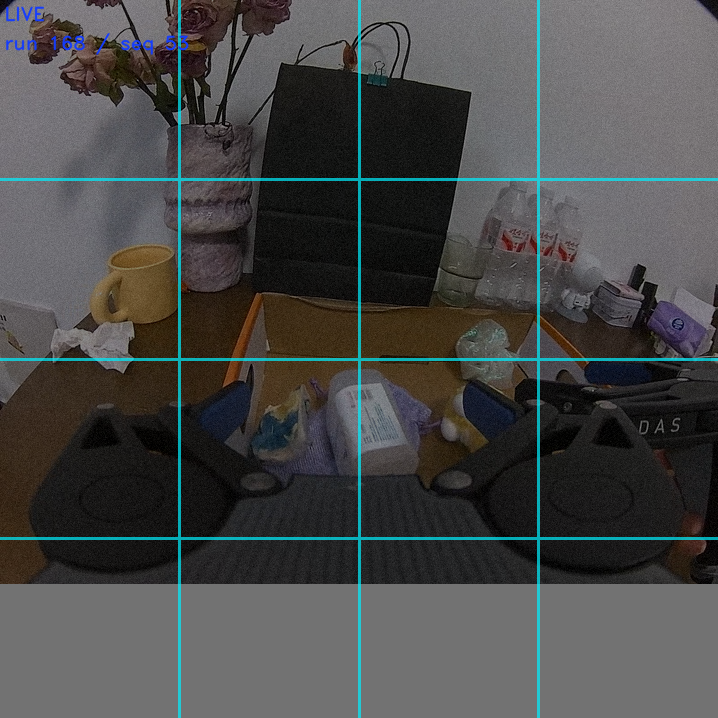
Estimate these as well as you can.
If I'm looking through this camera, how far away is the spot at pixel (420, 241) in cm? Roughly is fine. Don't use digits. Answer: forty-four centimetres
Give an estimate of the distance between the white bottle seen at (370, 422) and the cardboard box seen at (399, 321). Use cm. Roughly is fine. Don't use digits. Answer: seventeen centimetres
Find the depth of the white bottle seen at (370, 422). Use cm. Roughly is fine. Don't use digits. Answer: twenty centimetres
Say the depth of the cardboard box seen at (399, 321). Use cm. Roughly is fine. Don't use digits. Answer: thirty-six centimetres
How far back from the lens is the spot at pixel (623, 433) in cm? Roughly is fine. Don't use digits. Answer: seven centimetres
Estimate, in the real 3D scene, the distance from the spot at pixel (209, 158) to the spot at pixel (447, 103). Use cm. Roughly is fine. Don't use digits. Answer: thirty-one centimetres
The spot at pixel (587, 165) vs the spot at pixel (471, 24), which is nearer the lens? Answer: the spot at pixel (471, 24)
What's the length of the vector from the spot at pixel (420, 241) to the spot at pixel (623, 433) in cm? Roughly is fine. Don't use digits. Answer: thirty-nine centimetres
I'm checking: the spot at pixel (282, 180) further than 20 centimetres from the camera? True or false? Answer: true
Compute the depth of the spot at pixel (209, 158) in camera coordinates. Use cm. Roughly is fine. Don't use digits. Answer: thirty-seven centimetres
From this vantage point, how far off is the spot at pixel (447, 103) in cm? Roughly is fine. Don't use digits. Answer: thirty-six centimetres
